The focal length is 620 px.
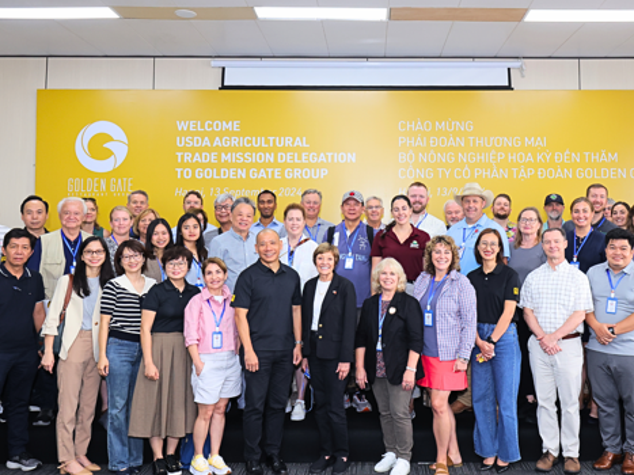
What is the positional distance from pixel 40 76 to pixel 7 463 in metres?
4.52

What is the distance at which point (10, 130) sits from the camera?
7379 mm

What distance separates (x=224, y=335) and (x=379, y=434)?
131 cm

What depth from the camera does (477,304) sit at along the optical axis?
4.16 meters

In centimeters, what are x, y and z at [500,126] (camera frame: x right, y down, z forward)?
(211, -127, 692)

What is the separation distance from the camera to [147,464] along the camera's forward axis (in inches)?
180

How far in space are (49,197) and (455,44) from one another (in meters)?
4.83

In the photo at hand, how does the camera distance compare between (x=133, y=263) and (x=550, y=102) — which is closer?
(x=133, y=263)

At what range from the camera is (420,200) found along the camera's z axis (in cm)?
513

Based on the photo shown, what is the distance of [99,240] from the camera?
4401 millimetres

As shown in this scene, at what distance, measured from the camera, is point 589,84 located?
270 inches

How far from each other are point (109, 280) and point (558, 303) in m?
3.00

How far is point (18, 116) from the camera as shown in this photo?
738 cm

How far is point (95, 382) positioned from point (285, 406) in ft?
4.21

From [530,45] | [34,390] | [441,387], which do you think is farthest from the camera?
[530,45]

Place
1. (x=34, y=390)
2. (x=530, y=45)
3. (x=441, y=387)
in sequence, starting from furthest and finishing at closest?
1. (x=530, y=45)
2. (x=34, y=390)
3. (x=441, y=387)

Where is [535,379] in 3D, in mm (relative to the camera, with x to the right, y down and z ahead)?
(1498, 968, 4201)

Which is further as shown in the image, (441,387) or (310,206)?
(310,206)

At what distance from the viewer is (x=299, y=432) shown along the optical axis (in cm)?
452

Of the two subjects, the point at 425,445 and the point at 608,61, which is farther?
the point at 608,61

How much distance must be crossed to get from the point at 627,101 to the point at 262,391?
17.5ft

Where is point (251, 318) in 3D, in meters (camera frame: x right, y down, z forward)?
(-0.42, 0.53, 4.21)

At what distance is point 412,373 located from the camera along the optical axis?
13.4ft
